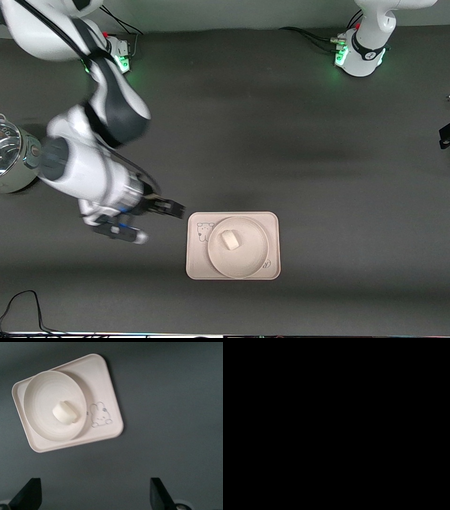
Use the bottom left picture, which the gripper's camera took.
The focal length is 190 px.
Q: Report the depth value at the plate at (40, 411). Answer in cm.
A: 53.8 centimeters
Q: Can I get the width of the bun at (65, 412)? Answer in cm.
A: 6.5 centimeters
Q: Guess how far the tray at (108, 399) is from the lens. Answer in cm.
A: 47.6 centimeters
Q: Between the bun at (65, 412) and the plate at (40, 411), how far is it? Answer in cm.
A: 9.5 centimeters
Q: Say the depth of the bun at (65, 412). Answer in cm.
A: 48.8 centimeters
